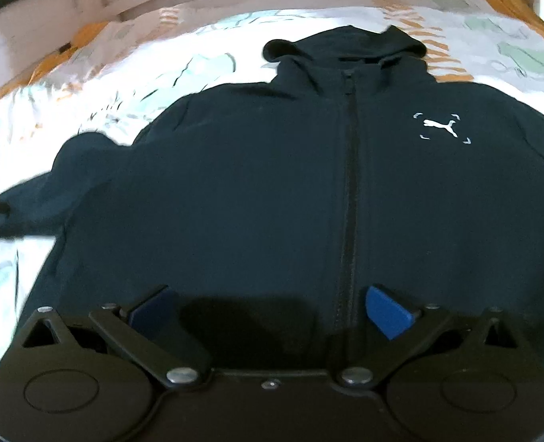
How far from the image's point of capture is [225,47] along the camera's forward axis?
1.696 feet

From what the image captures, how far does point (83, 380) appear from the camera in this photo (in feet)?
0.153

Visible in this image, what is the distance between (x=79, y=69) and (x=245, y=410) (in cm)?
104.5

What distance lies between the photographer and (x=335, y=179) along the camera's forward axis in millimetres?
189

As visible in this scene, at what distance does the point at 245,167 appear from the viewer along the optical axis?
20.6 cm

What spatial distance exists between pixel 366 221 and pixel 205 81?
36.2 cm

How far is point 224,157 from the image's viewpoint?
0.711ft

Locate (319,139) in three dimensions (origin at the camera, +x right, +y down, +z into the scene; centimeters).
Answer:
(3.7, -6.3, 22.2)

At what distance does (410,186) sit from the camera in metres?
0.174

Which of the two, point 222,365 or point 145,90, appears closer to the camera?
point 222,365

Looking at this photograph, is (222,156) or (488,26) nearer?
(222,156)

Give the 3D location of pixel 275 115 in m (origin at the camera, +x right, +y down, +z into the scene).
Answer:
(0.003, -0.094, 0.254)

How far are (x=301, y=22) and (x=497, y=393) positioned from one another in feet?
2.227

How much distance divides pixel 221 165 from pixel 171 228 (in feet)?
0.195

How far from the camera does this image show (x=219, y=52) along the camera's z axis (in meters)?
0.502

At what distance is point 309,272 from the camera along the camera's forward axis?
0.151m

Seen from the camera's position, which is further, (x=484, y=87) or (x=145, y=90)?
(x=145, y=90)
